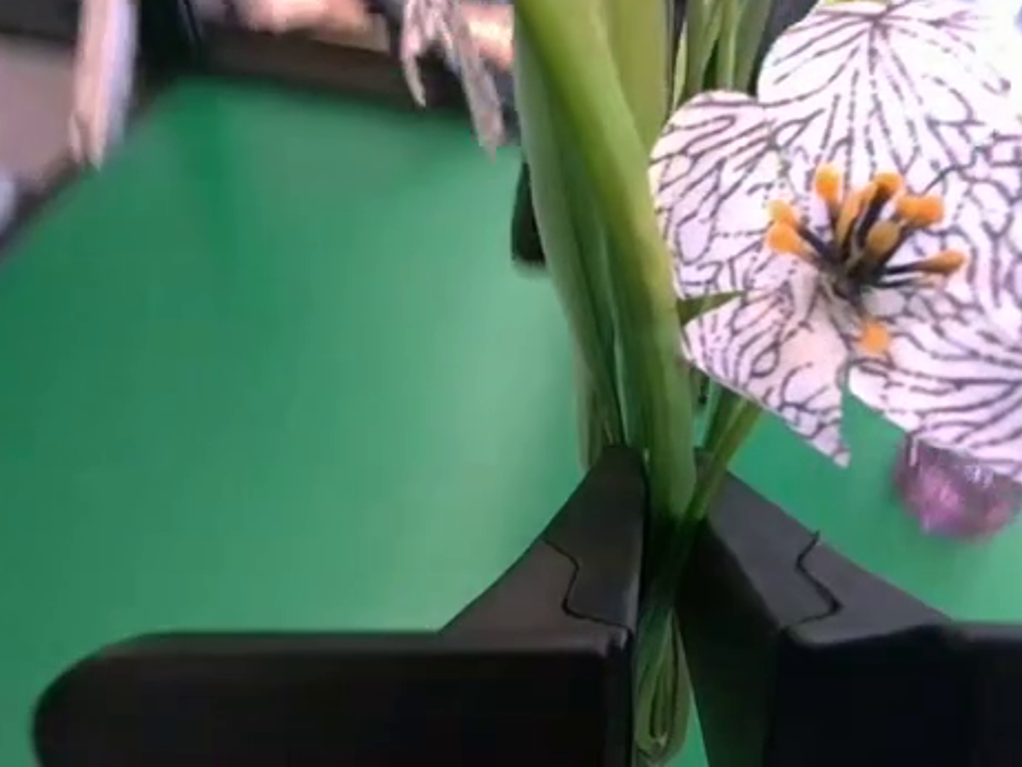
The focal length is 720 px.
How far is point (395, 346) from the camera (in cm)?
40.3
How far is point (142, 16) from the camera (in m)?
0.517
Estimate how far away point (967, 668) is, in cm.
3.7
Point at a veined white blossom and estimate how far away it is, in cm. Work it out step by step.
Pixel: (936, 227)
Opposite edges: (794, 427), (1012, 98)
Apparent size = √((1012 - 794)² + (427 - 98)²) = 395 px
Real size ≈ 4.1 cm
Distance = focal length · real size / apparent size = 720 · 4.1 / 395 = 7.5 cm
